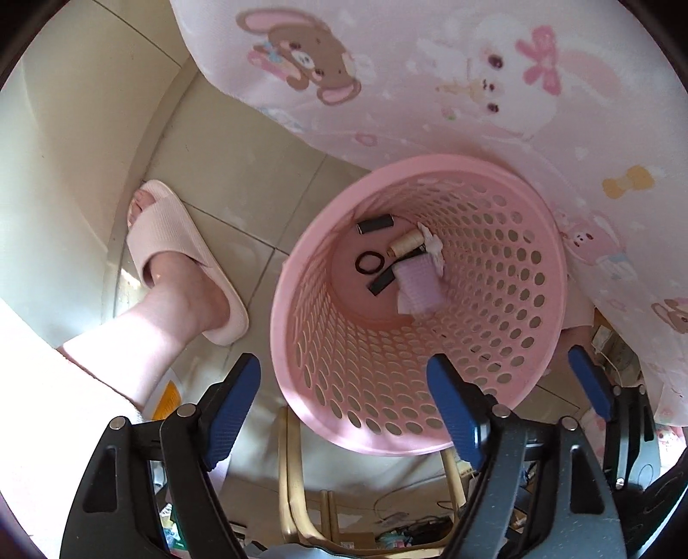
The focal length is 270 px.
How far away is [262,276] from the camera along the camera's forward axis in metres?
0.373

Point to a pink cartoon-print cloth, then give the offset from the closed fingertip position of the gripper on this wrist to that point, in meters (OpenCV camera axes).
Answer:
(430, 86), offset (0.043, -0.132, -0.035)

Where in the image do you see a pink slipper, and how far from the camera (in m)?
[181, 241], 0.292 m

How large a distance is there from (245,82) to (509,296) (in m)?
0.296

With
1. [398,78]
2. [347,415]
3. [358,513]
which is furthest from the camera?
[358,513]

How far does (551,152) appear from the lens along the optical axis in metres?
0.084

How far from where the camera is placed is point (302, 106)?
0.496 ft

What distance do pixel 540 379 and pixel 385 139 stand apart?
0.626 meters

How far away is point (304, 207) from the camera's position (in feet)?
1.136

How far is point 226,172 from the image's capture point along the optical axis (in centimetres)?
31.9

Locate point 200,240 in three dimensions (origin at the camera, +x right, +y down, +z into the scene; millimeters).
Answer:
(-199, -65, 328)

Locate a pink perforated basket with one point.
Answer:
(284, 301)

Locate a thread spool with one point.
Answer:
[404,244]

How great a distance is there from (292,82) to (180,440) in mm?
182

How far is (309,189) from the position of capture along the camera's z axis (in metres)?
0.339

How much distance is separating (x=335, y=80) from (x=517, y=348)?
0.904 feet

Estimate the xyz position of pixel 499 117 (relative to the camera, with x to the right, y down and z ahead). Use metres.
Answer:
(0.075, -0.081, 0.090)

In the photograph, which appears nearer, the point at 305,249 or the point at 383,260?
the point at 305,249

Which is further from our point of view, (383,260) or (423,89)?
(383,260)

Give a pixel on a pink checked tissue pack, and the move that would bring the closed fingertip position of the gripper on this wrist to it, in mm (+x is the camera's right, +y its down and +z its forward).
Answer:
(419, 286), offset (113, -36, 242)

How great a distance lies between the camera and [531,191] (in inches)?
5.44

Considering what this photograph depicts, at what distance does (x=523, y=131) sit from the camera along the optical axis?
8.7cm
